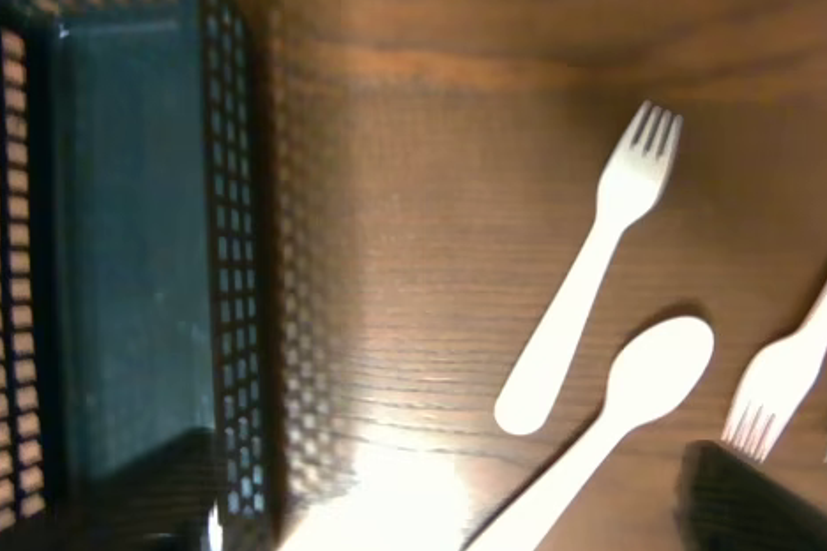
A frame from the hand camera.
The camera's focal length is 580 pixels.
1. Is the black basket @ (78, 324) at a distance of less than 50 centimeters from the tips of the gripper fingers? Write 1 for yes and 0 for no.
1
2. Is the fork @ (637, 168) less than 40 centimeters away from the gripper tips or not? Write 1 for yes and 0 for no.
1
